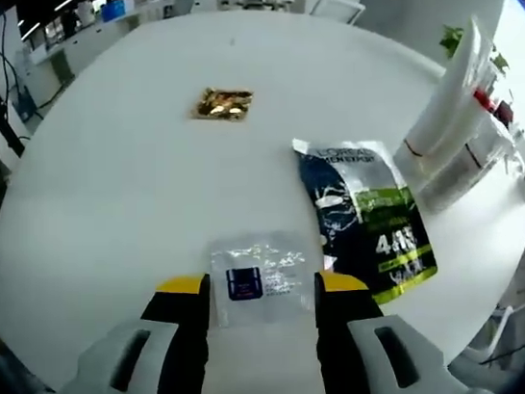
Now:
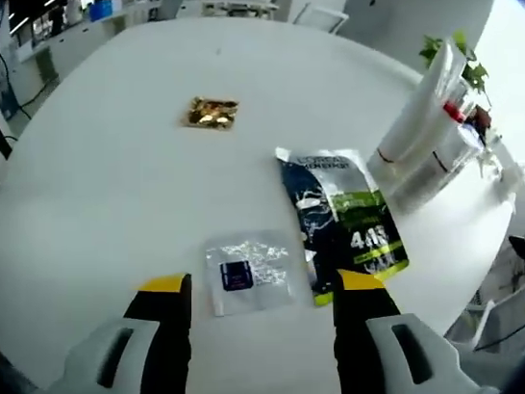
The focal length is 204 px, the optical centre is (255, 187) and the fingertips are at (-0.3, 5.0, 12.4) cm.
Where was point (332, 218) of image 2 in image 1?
[355, 218]
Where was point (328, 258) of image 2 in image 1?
[349, 265]
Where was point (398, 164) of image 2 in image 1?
[427, 158]
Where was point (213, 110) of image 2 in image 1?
[225, 101]
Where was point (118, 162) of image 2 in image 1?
[126, 158]
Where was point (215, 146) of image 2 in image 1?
[228, 139]
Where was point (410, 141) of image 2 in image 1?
[439, 132]
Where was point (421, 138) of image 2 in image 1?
[451, 129]
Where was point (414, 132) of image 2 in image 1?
[444, 123]
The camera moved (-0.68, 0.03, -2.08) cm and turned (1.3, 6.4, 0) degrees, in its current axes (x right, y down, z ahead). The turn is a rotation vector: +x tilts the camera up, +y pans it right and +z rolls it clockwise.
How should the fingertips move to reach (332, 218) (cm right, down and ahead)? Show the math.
Match in image 1: (355, 218)
Lens distortion: small
With the camera's turn undone = (355, 218) rotated by (-1.3, -6.4, 0) degrees = (328, 221)
Parallax in x = 328 − 332 = -4 px, too small to triangulate
Depth by eye ≈ 17.8 cm
Right of the camera ≈ 7.1 cm
Down from the camera ≈ 2.9 cm
From the fingertips = (right, down, depth) − fingertips = (7.1, 2.9, 17.8) − (-0.3, 5.0, 12.4) = (7.4, -2.1, 5.4) cm
If I closed now, would that point be between the fingertips? no
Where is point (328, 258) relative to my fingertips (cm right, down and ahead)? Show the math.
Match in image 1: (349, 265)
Lens distortion: too large to triangulate
Depth by eye ≈ 15.7 cm
Right of the camera ≈ 6.1 cm
Down from the camera ≈ 6.0 cm
From the fingertips = (right, down, depth) − fingertips = (6.1, 6.0, 15.7) − (-0.3, 5.0, 12.4) = (6.4, 1.0, 3.3) cm
If I closed now, would that point be between the fingertips? no
